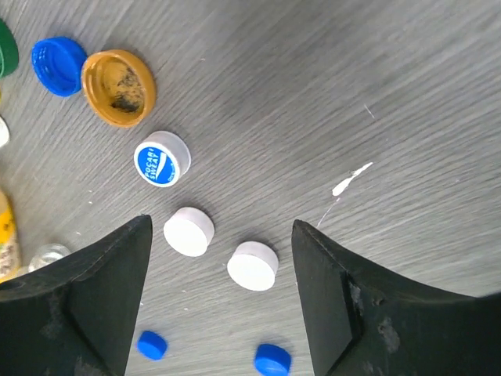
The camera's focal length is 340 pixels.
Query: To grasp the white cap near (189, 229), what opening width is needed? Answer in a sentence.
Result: My estimate is 30 mm.
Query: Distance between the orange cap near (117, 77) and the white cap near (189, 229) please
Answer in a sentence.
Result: My estimate is 98 mm.
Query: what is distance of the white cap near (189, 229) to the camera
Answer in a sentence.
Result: It's roughly 214 mm from the lens.
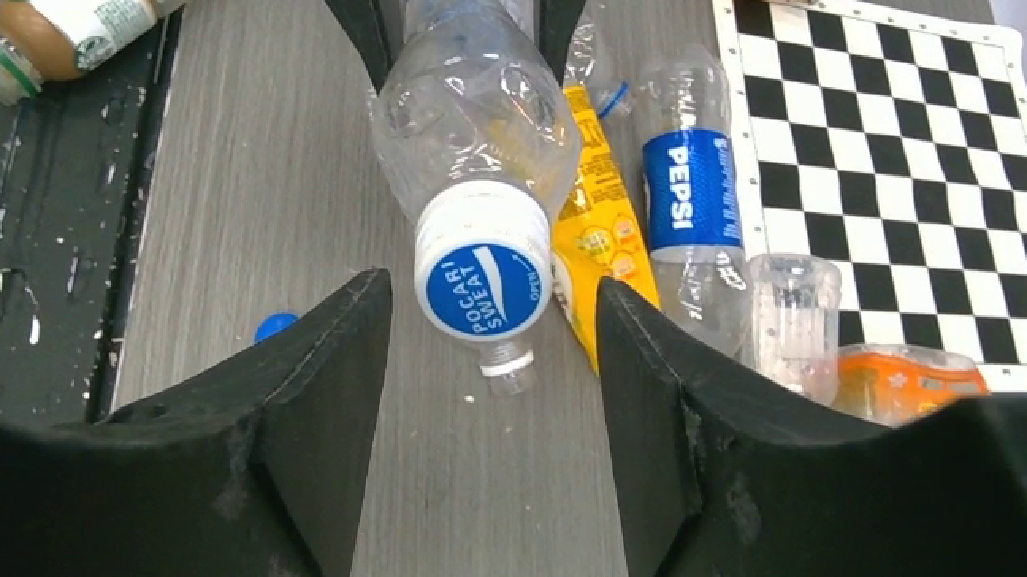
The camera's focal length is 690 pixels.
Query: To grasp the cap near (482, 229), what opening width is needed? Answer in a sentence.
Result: My estimate is 28 mm.
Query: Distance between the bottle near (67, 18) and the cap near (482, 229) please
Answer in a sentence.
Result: My estimate is 326 mm.
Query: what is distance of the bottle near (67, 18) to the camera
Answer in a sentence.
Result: It's roughly 354 mm from the lens.
